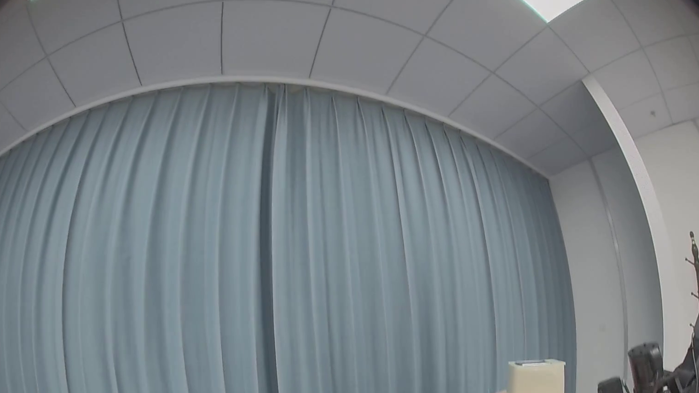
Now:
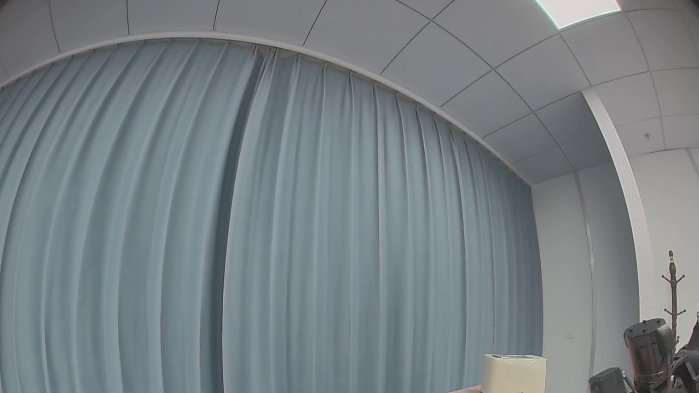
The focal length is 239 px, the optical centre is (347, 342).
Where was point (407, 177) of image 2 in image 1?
[425, 194]
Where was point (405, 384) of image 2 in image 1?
[440, 391]
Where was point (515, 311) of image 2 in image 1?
[544, 308]
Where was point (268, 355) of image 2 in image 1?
[315, 373]
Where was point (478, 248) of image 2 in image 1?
[501, 252]
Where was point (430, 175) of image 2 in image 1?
[447, 187]
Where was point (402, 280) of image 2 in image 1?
[430, 294]
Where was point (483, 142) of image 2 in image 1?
[495, 143]
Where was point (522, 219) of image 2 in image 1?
[543, 214]
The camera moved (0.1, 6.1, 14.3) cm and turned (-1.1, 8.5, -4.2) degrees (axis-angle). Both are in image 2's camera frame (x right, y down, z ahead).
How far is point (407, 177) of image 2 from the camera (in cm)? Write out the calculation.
In image 1: (425, 194)
Lens distortion: too large to triangulate
Estimated depth ≈ 135.2 cm
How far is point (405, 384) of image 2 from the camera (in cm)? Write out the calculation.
In image 1: (440, 391)
Lens distortion: small
Without the rotation = (440, 391) rotated by (1.1, -8.5, 4.2) degrees = (397, 389)
Disparity in x = 397 − 405 = -8 px, too small to triangulate
Estimated depth ≈ 141.7 cm
